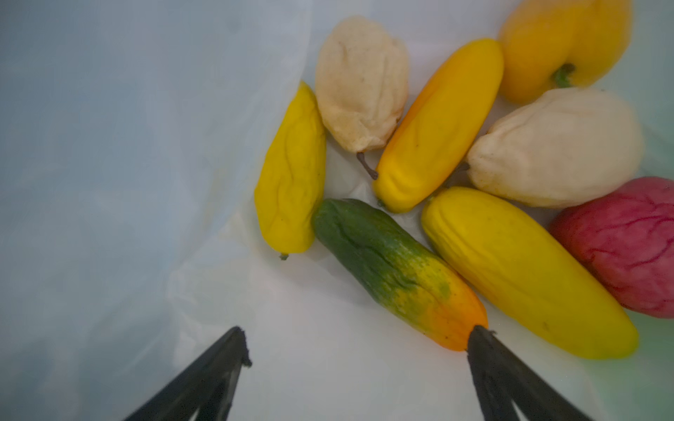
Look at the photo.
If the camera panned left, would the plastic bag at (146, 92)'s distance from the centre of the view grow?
No
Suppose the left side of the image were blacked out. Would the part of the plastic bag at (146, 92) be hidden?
Yes
